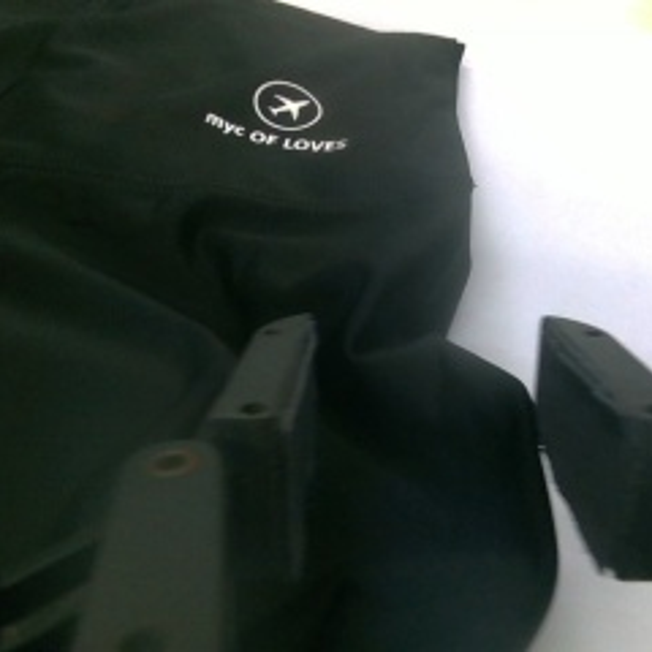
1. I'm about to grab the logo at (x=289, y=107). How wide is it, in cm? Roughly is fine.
~2 cm
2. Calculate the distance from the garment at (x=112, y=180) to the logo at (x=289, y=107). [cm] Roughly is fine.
~6 cm
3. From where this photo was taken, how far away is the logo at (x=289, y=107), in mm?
~191 mm
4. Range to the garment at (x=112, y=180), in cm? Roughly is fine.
~17 cm
